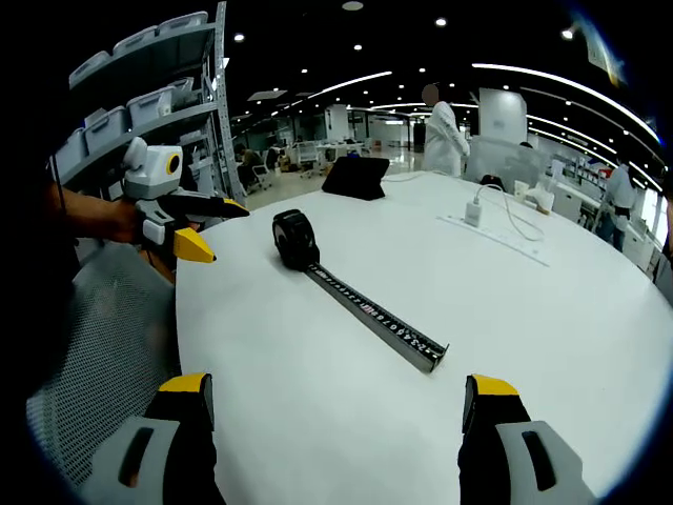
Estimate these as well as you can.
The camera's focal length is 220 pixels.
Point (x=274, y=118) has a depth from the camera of 4.72 m.
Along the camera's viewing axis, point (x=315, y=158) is 4.49 m out.
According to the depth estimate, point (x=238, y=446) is 0.13 m from the camera.
